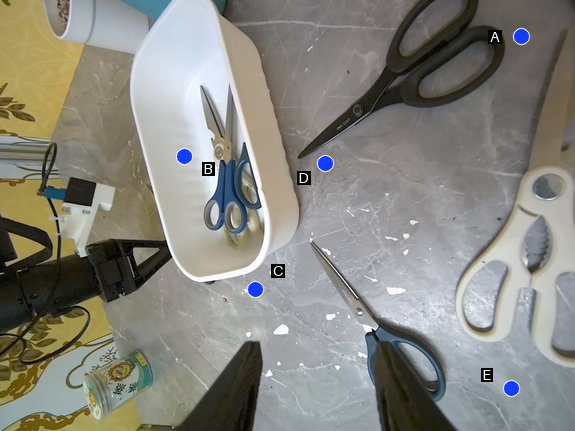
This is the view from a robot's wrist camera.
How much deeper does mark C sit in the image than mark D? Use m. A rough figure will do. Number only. 0.08
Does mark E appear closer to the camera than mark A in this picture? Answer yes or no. No
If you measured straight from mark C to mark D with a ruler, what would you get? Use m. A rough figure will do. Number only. 0.18
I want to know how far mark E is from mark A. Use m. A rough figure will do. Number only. 0.23
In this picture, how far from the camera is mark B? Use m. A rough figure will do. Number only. 0.33
